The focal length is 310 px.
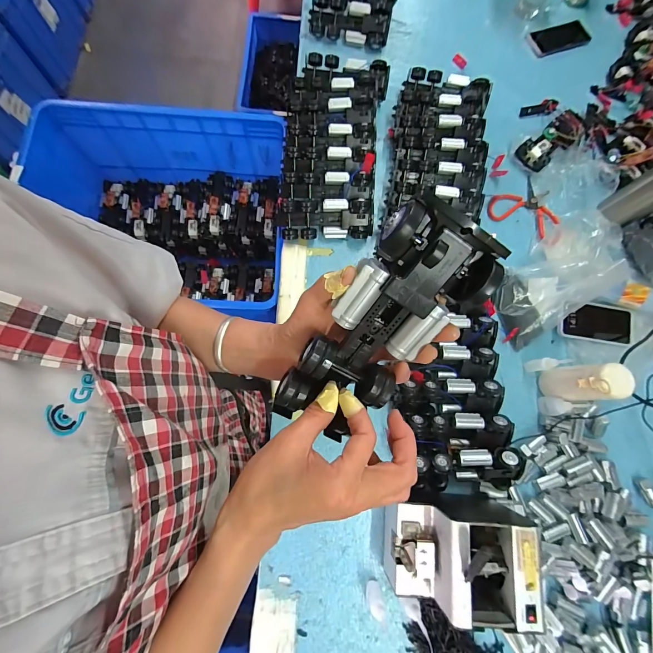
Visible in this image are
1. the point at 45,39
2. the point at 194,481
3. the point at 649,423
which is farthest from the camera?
the point at 45,39

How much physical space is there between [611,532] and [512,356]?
322 millimetres

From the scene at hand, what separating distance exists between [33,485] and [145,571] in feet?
0.253

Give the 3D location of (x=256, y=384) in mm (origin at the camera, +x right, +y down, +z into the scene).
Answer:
(-134, 110, 603)

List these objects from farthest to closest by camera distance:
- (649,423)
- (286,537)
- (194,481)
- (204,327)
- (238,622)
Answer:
(238,622) > (649,423) > (286,537) > (204,327) > (194,481)

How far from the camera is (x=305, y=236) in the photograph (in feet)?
2.090

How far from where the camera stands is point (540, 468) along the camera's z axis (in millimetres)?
569

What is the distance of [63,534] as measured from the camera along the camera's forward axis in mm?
155

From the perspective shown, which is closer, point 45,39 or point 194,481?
point 194,481

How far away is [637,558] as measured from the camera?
536 mm

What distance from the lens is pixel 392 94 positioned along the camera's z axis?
29.73 inches

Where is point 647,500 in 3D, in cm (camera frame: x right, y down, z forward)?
(57.7, 31.4, 56.5)

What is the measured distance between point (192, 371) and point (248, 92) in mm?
1674

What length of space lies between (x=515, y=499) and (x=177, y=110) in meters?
1.052

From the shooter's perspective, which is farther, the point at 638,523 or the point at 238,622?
the point at 238,622

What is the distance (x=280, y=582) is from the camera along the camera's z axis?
514 millimetres

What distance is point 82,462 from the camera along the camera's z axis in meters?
0.178

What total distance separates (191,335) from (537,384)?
638 mm

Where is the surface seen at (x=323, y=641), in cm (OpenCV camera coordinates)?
(-0.4, 50.1, 50.0)

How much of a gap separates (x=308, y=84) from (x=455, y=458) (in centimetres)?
80.7

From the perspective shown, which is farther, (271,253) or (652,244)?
(271,253)

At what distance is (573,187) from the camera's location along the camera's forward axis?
27.94 inches

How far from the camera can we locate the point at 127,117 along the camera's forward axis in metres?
0.737
